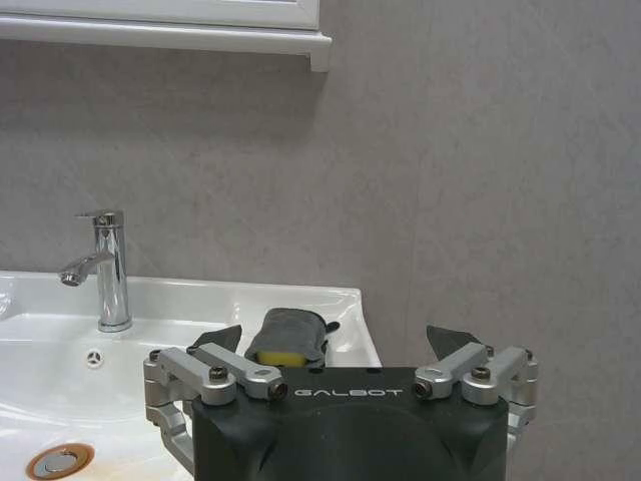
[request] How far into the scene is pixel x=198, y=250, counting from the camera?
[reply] 68.9 centimeters
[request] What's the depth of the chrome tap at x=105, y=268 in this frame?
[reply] 60.1 centimeters
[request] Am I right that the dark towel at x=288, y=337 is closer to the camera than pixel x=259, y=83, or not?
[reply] yes
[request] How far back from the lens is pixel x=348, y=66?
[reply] 64.5 centimeters
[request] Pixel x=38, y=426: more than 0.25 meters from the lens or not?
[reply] yes
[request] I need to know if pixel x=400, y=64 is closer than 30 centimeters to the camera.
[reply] no
